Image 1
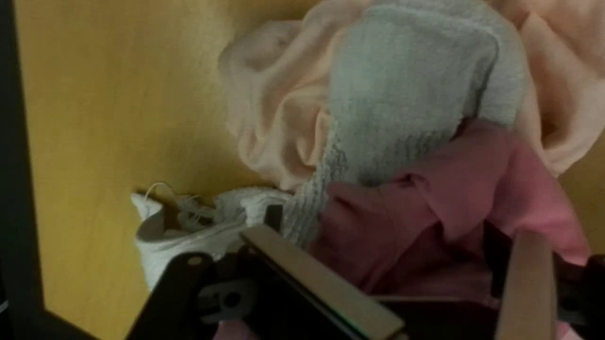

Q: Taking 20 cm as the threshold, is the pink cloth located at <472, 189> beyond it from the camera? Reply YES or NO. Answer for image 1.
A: NO.
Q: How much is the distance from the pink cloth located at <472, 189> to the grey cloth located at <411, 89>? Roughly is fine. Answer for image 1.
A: roughly 4 cm
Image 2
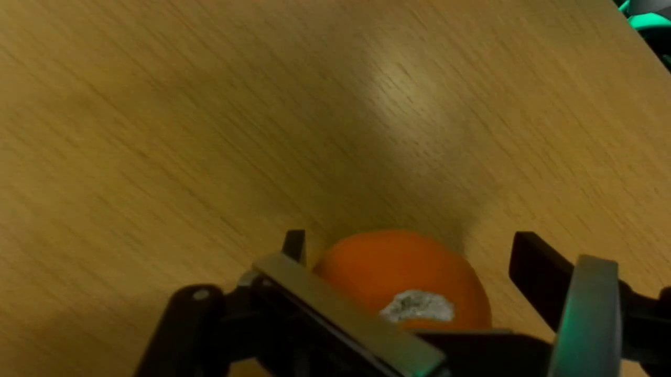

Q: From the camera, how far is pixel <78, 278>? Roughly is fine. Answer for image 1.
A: Close to 40 cm.
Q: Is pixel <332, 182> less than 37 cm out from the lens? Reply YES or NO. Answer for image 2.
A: YES.
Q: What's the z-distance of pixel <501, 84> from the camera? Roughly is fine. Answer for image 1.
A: 13 cm from the camera.
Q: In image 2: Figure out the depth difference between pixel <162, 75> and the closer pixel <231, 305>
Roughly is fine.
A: Around 5 cm, I think.
